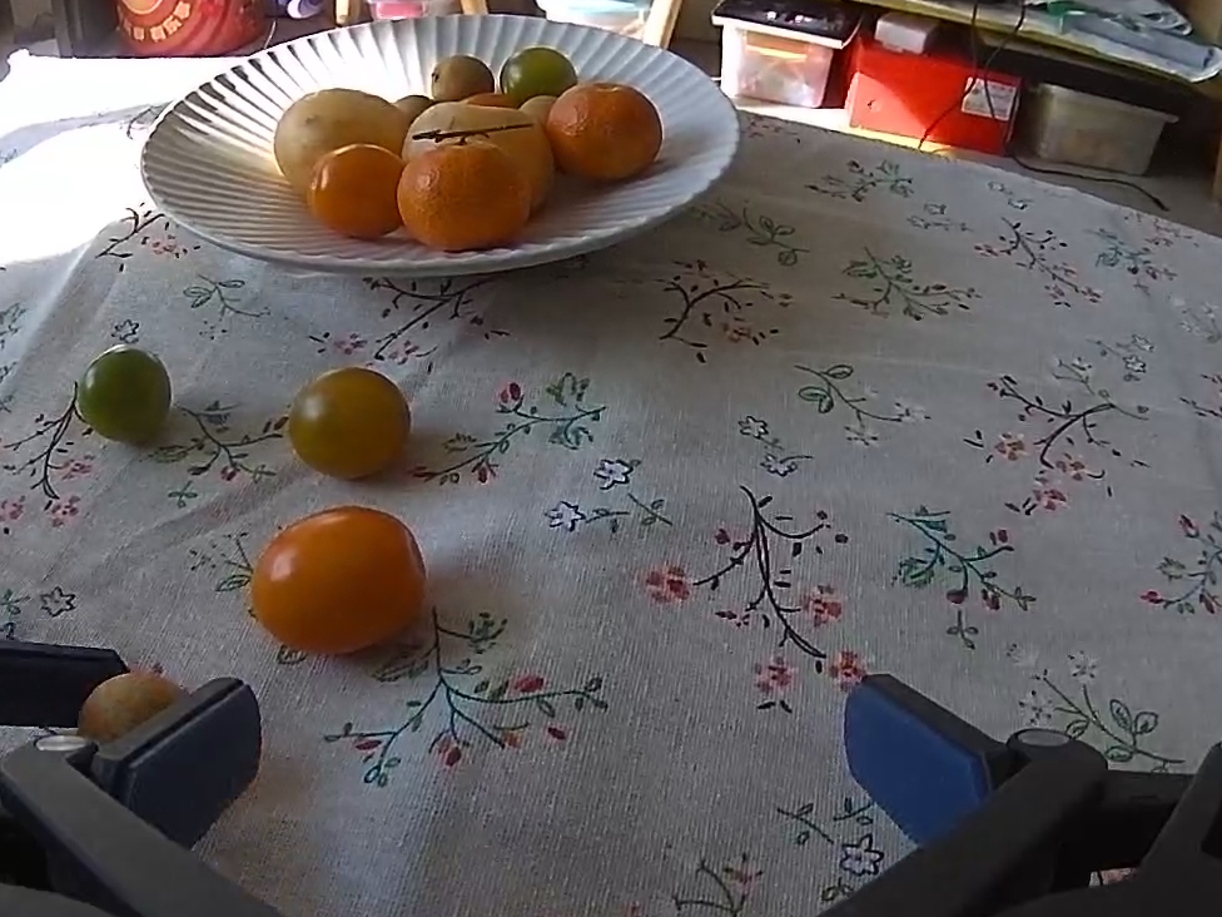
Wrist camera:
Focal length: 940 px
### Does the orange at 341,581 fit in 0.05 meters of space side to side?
Yes.

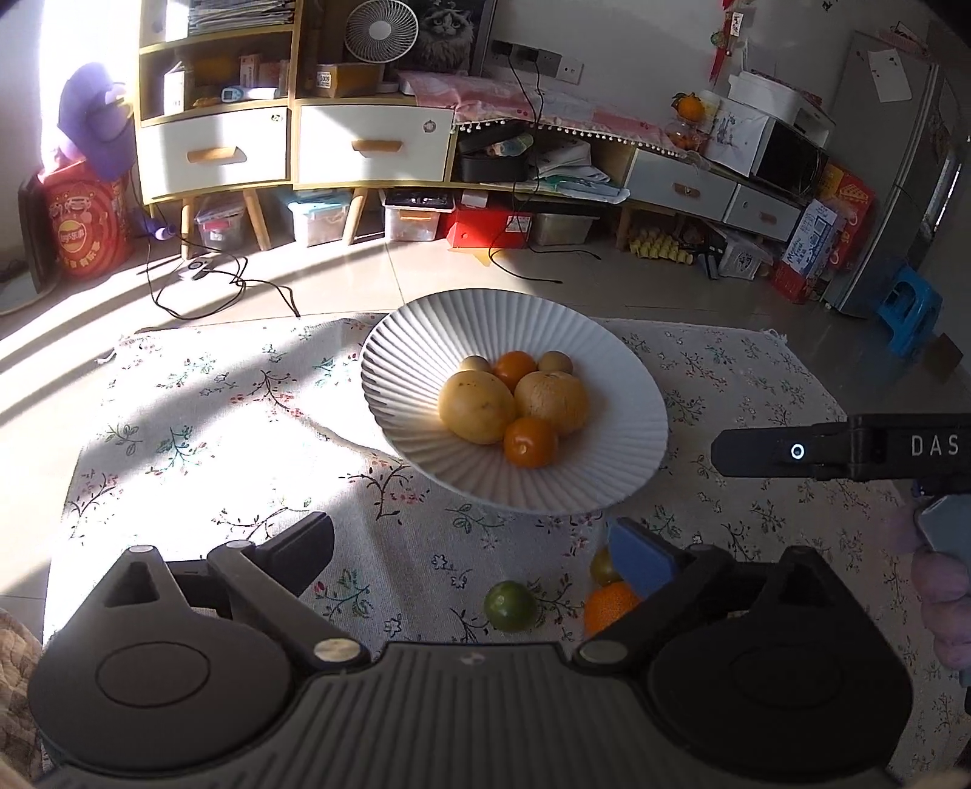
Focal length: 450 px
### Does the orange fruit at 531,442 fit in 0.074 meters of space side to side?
Yes.

